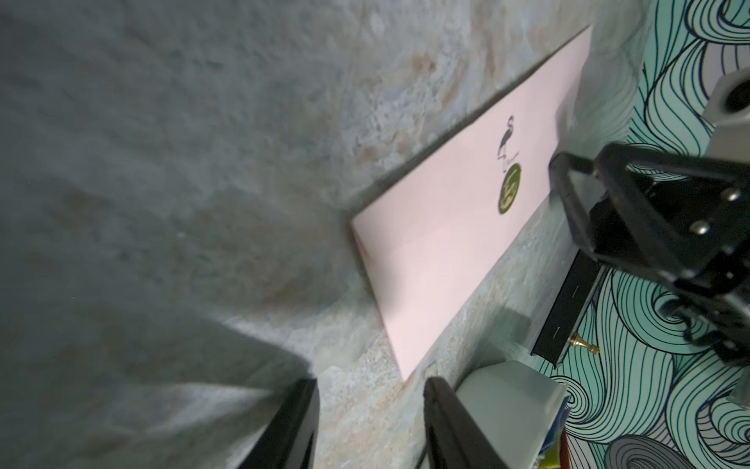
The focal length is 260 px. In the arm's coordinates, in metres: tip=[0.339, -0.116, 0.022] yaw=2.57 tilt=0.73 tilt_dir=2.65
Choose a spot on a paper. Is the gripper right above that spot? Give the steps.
Paper: at (438, 228)
Going straight down, the gripper lands at: (343, 359)
Gap right in the picture ≈ 0.056 m
Gap up in the picture ≈ 0.038 m
Picture right, in the arm's axes = (cos(yaw), sin(yaw)) = (cos(2.57), sin(2.57)) = (-0.841, 0.541)
Picture up, in the arm's axes = (-sin(yaw), cos(yaw)) = (-0.541, -0.841)
Move = gap right × picture right + gap up × picture up = 0.056 × (-0.841, 0.541) + 0.038 × (-0.541, -0.841) = (-0.068, -0.002) m
Target = tip + move = (0.339, -0.116) + (-0.068, -0.002) = (0.271, -0.118) m
Distance to move = √((-0.068)² + (-0.002)²) = 0.068 m
Lined up (within 0.02 m)? 0.068 ≥ 0.02, so no
